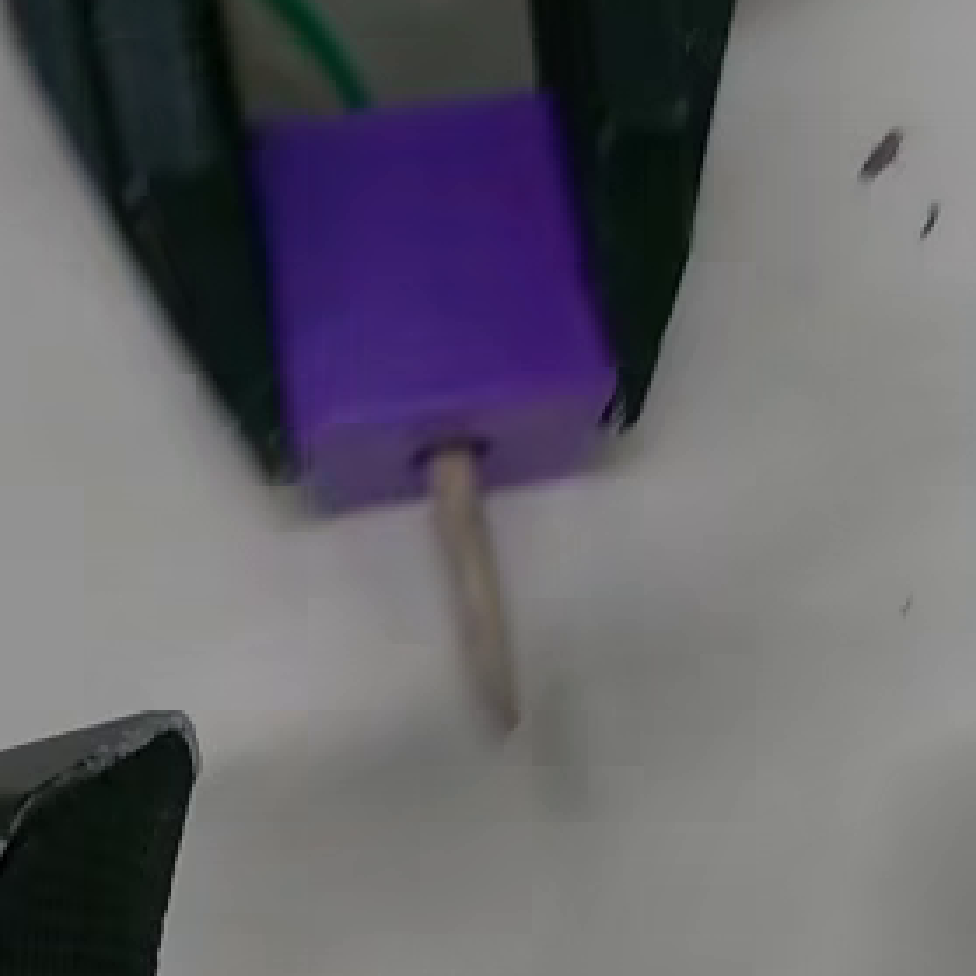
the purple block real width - 27 mm
